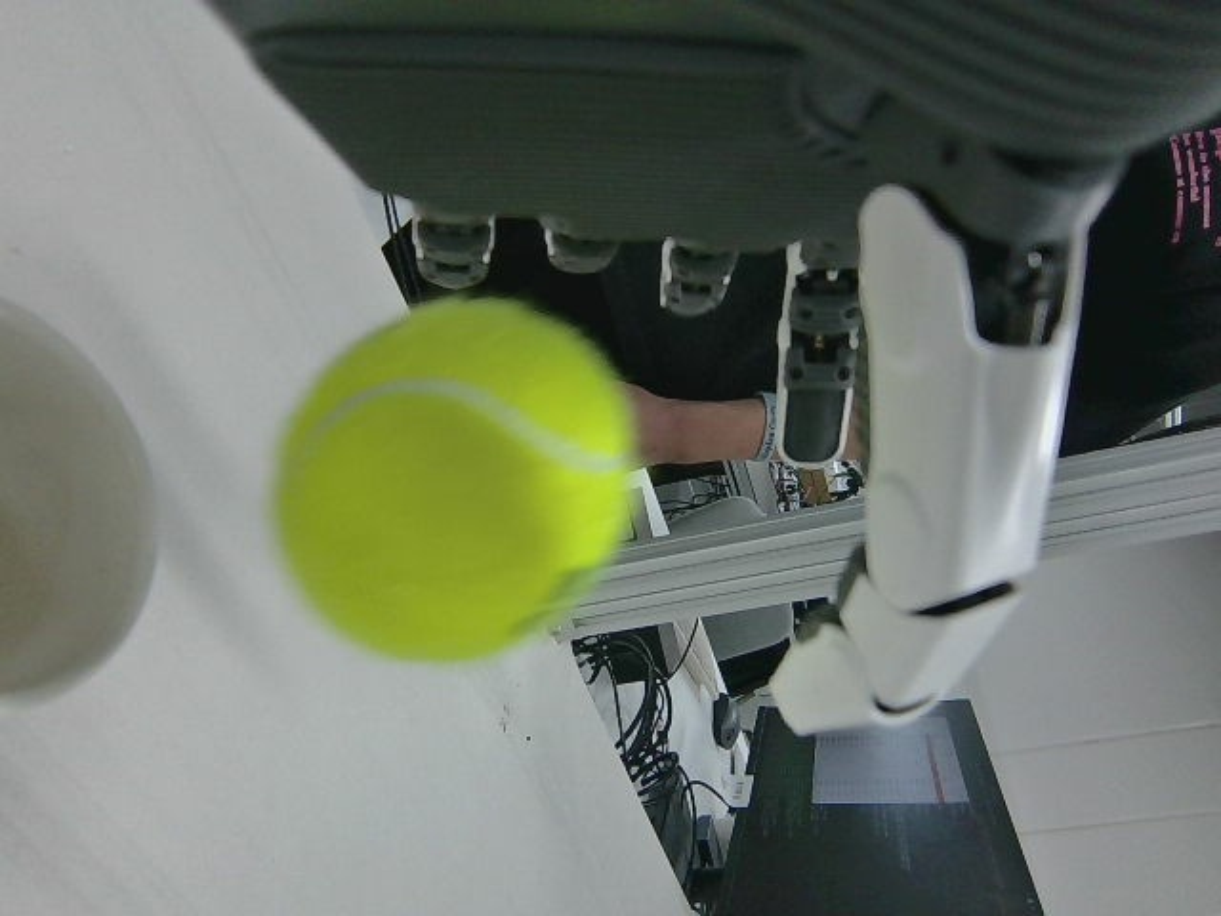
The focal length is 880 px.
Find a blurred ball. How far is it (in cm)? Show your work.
Position in the image: (449, 487)
Edge pixels: (454, 300), (454, 661)
Span in pixels = 661 - 300 = 361 px
Physical span ≈ 5.9 cm
Depth = focal length × physical span / span in pixels = 880 × 5.9 / 361 = 14.4 cm
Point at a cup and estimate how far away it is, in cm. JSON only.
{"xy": [60, 518], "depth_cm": 24.9}
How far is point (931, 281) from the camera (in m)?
0.084
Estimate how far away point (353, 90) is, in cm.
8.1
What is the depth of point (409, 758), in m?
0.484
